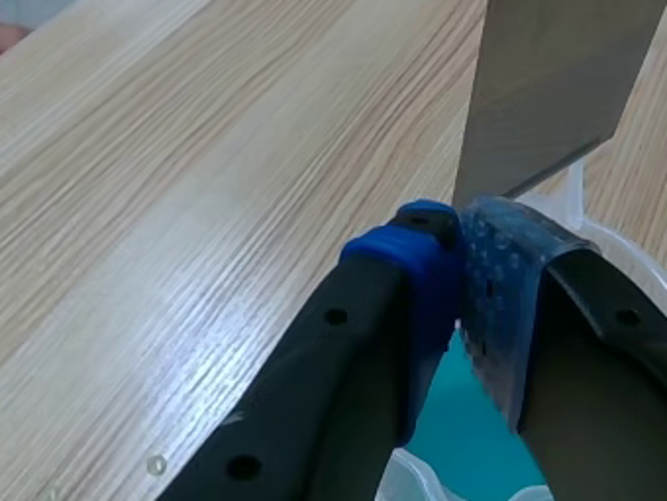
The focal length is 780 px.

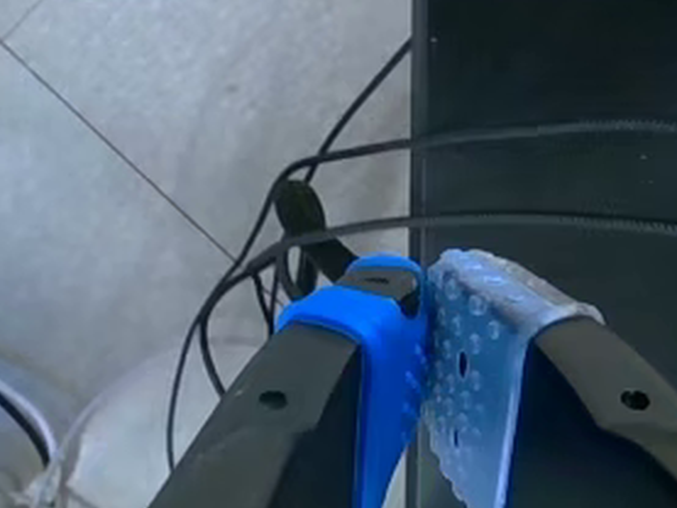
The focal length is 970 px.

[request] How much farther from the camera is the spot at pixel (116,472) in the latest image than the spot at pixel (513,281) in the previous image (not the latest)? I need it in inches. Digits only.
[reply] 29.3
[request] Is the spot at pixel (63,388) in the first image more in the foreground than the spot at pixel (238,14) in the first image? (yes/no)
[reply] yes
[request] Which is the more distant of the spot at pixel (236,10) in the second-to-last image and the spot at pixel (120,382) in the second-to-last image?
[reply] spot at pixel (236,10) in the second-to-last image
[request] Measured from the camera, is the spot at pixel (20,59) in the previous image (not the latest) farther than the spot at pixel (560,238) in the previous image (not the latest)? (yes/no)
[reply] yes
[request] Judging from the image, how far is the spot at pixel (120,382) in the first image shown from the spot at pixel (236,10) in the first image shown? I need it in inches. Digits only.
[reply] 9.5
